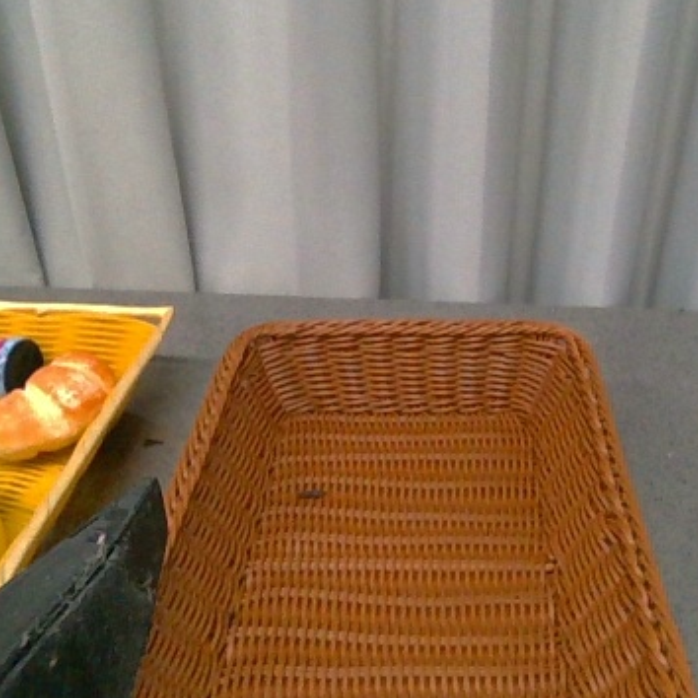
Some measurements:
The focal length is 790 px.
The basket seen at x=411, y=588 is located 34 centimeters from the end effector's fingertips.
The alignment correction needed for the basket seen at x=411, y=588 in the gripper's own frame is 1 centimeter to the left and 26 centimeters down.
